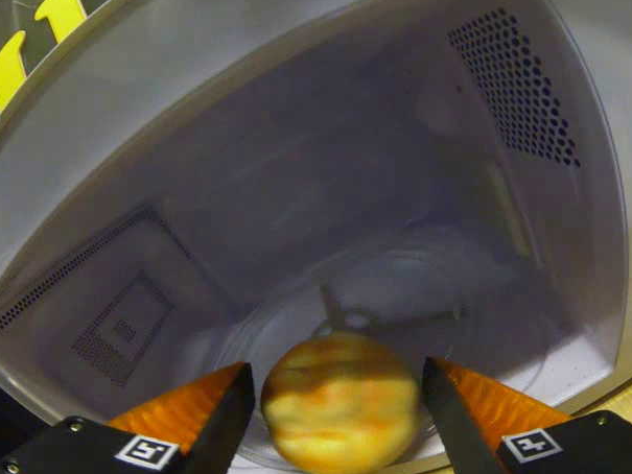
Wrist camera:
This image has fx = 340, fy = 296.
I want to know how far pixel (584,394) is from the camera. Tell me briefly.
Around 9 cm.

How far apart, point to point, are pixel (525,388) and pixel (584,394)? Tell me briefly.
About 3 cm.

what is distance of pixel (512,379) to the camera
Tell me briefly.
Pixel (512,379) sits about 12 cm away.

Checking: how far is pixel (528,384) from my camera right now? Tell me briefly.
Pixel (528,384) sits about 11 cm away.

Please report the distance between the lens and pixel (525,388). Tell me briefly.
The camera is 11 cm from pixel (525,388).

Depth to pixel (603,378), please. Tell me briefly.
Around 9 cm.

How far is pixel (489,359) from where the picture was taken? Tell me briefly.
Maybe 14 cm.

